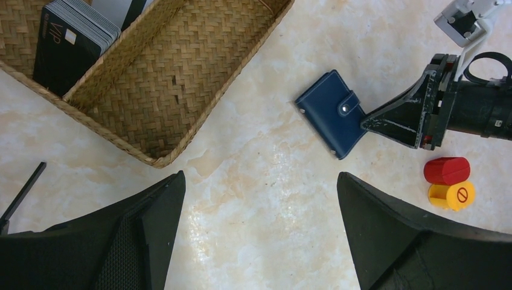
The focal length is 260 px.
By how much, and which way, is the navy card holder at [328, 103] off to the side of the gripper (metres)?
=> Estimate: 0.092 m to the right.
Give the along-axis distance from the fingertip plane to the navy card holder at [328, 103]. I need it in metres.
=> About 0.192 m.
Tell me whether the jaws would still fall short of the woven divided tray at [144, 96] once pushed 0.3 m along their axis. Answer yes or no.
=> No.
